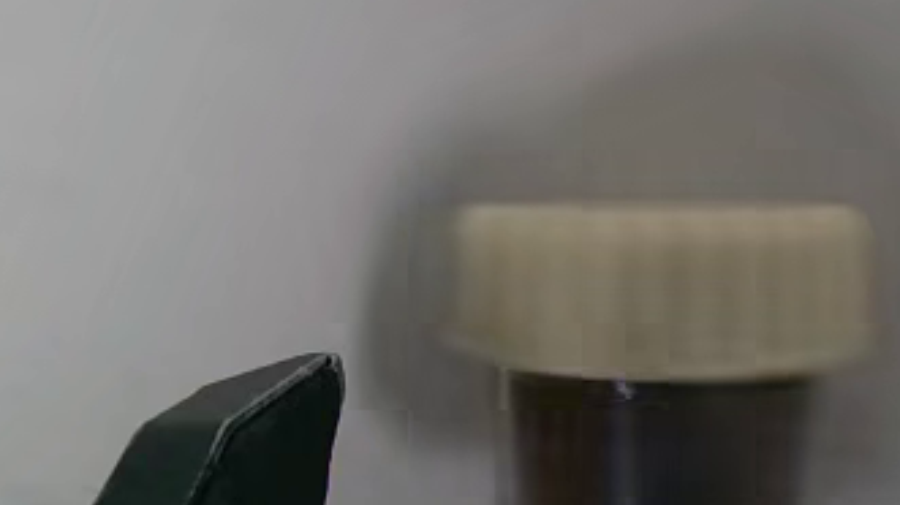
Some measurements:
To grasp the cream cap at (664, 291), what opening width is needed?
1.4 centimeters
length the cream cap at (664, 291) please
3.6 centimeters
Say the depth of the cream cap at (664, 291).
8.3 centimeters
